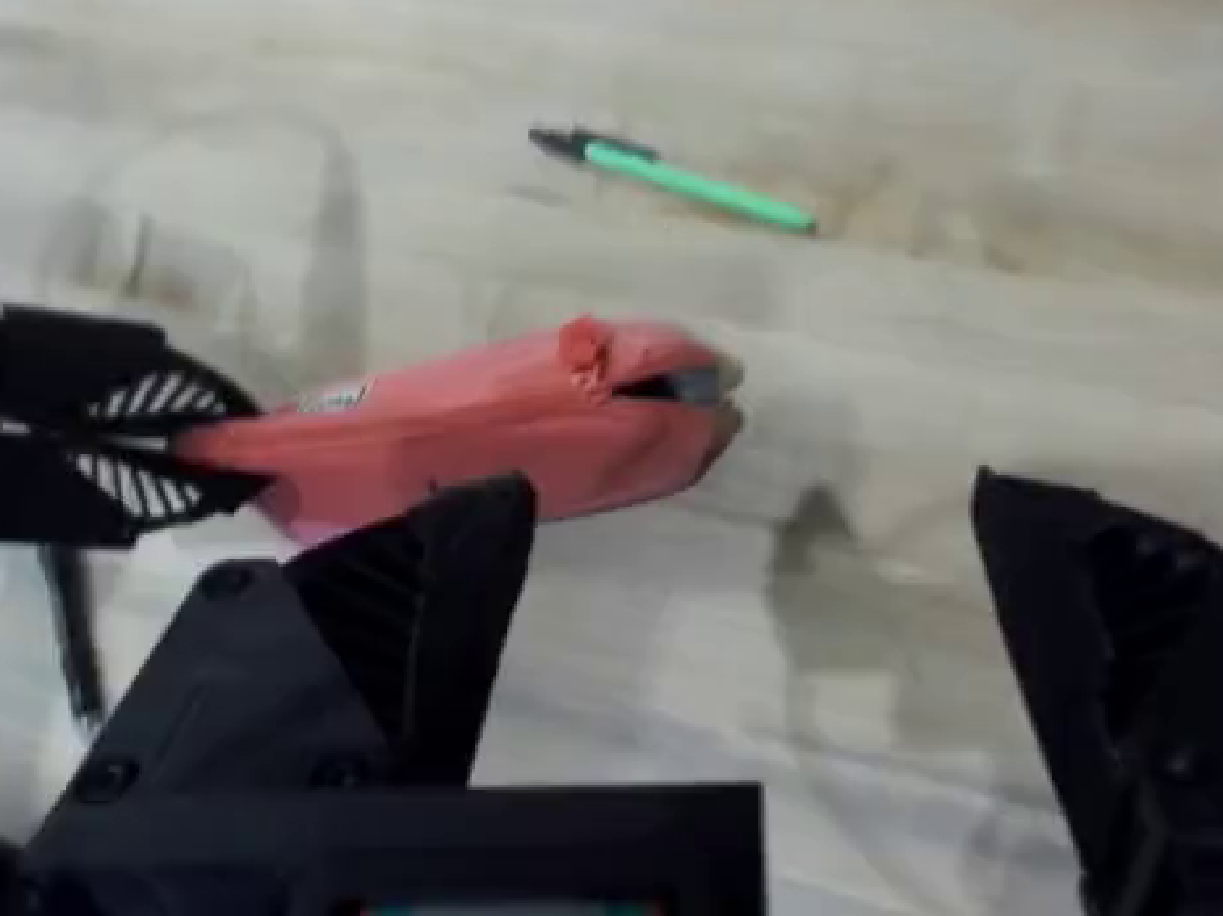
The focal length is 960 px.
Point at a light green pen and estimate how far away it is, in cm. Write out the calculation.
Location: (618, 156)
Endpoints: (534, 129), (811, 219)
Apparent span = sqrt((811 - 534)^2 + (219 - 129)^2) = 291 px
Physical span: about 14.5 cm
Distance from the camera = focal length * physical span / apparent span = 960 * 14.5 / 291 = 47.8 cm
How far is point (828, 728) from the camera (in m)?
0.421
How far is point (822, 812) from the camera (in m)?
0.418
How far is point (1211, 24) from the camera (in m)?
0.422
